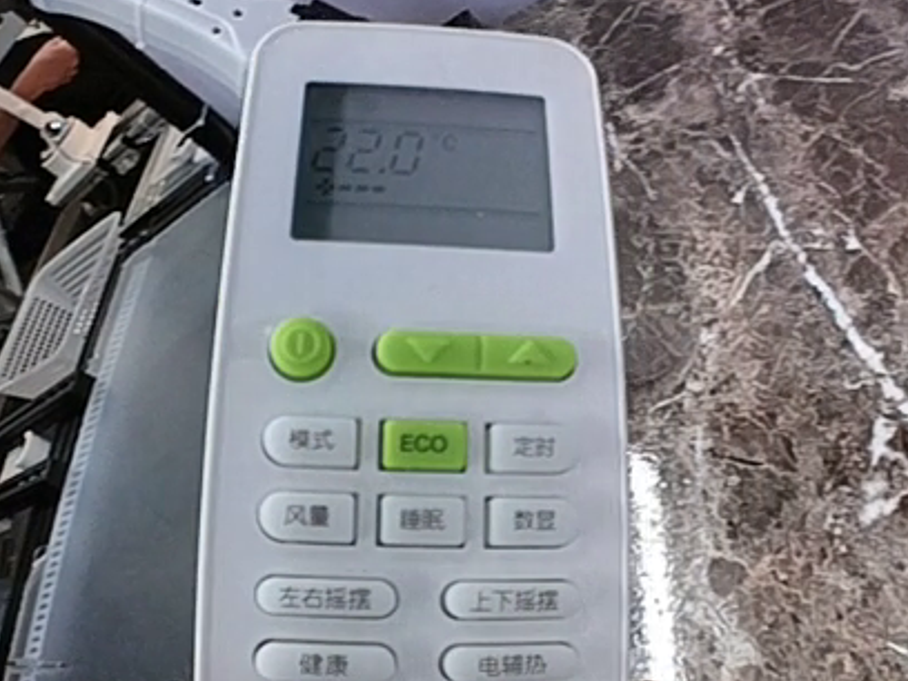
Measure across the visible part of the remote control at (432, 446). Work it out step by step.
Physical size ≈ 5.4 cm
Edges: (208, 446), (624, 446)
Apparent size = 624 - 208 = 416 px
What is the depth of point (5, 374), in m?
1.194
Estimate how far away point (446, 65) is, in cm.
11.4
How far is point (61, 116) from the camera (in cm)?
124.7
